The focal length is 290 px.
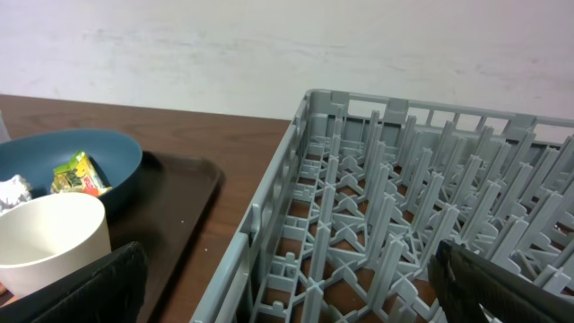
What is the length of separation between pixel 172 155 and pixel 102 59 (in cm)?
31.5

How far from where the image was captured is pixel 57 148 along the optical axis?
15.76 inches

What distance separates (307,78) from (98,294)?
20.90 inches

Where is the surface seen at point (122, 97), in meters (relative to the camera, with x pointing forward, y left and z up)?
(0.623, 0.349, 0.136)

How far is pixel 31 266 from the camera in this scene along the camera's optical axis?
0.604ft

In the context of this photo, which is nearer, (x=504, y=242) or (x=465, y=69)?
(x=504, y=242)

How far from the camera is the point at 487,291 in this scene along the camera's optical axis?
2.78 inches

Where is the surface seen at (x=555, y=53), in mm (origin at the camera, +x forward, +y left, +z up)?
(498, -467, 184)

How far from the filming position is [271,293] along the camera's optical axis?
0.860 ft

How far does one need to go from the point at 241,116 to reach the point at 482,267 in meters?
0.572

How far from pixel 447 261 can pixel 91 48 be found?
0.703 metres

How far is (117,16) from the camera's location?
54.2 cm

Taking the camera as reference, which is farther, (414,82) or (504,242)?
(414,82)

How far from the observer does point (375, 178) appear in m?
0.364

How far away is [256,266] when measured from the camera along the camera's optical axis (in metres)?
0.246

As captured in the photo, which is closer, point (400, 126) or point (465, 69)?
point (400, 126)

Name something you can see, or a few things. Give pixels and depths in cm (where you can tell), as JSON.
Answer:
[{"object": "rack", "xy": [377, 179]}, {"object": "white cup", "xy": [49, 242], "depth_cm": 23.7}]

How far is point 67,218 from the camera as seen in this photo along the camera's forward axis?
0.782ft
